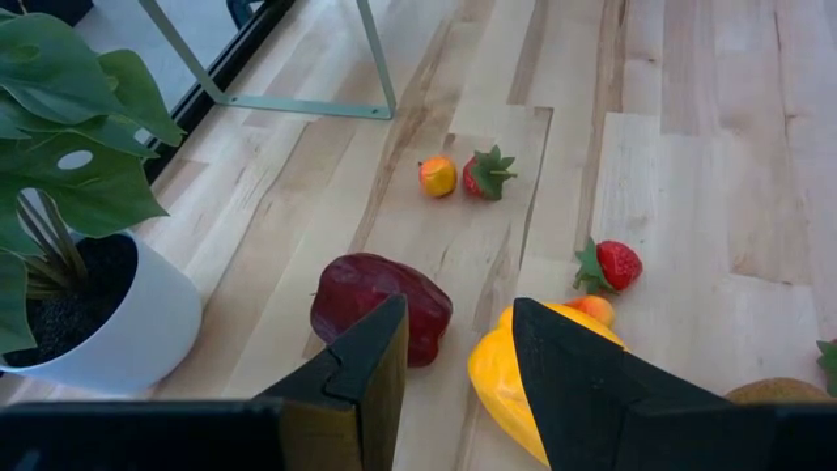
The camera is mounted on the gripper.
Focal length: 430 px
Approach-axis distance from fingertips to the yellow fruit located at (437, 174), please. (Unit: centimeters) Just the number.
22.7
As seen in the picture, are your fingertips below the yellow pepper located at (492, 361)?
no
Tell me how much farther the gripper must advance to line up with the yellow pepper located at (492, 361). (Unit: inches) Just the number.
3.1
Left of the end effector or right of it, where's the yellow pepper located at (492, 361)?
right
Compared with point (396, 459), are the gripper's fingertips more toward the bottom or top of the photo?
top
